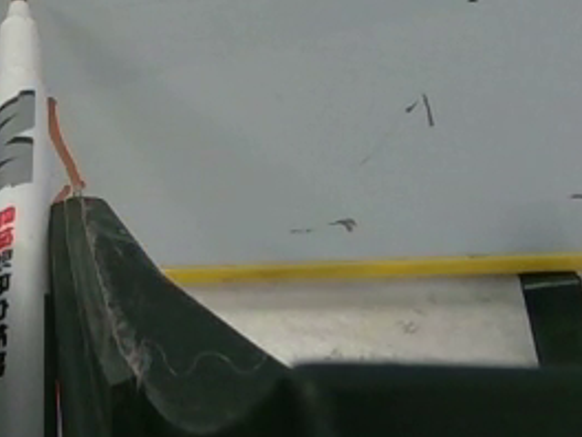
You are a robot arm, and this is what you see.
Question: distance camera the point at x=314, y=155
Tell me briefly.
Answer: Somewhere near 9.2 inches.

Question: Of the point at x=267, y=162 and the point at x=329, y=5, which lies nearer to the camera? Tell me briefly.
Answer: the point at x=329, y=5

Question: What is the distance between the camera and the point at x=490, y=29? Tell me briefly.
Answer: That's 8.3 inches.

